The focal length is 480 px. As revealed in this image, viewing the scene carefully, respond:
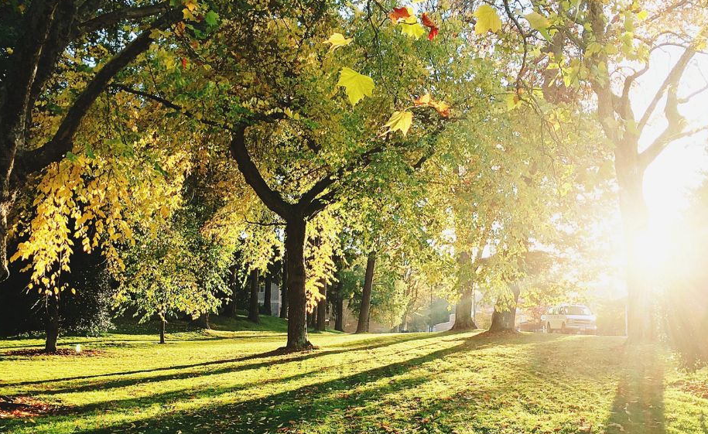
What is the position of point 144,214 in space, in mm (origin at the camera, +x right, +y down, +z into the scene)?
(-4489, -43, 10483)

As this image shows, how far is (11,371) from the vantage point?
1227 centimetres

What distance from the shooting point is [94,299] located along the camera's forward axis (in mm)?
16774

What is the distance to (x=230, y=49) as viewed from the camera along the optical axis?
33.1 ft

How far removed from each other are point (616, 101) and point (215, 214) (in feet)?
46.7

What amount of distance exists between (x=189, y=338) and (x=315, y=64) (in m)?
18.0

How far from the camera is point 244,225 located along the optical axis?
18373mm

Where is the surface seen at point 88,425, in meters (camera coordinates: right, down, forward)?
(-4.03, 3.17, 7.37)

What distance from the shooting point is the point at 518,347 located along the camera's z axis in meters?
16.8

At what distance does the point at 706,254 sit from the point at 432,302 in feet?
195

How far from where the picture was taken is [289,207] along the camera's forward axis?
16473 mm

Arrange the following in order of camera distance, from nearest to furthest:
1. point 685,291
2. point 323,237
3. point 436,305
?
1. point 685,291
2. point 323,237
3. point 436,305

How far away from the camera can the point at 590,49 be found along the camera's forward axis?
12.4 feet

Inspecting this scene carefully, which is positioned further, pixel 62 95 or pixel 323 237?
pixel 323 237

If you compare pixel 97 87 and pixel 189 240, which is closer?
pixel 97 87

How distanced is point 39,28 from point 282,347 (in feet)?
41.9

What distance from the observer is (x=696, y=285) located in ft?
27.0

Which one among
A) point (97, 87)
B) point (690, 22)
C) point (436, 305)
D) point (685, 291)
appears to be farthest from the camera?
point (436, 305)

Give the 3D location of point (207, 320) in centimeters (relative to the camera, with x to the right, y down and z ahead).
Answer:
(-912, 649, 3018)

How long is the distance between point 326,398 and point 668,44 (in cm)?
1524

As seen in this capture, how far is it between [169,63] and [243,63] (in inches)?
79.2

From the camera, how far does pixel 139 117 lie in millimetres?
11672

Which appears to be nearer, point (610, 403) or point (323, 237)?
point (610, 403)
